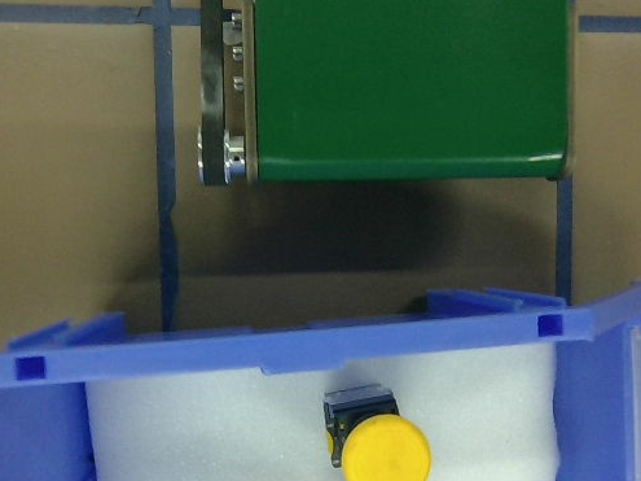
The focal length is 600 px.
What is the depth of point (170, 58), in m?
0.342
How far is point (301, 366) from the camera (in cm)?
21.8
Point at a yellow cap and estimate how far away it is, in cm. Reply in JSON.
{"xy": [387, 459], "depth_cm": 26.0}
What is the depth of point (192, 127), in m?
0.345
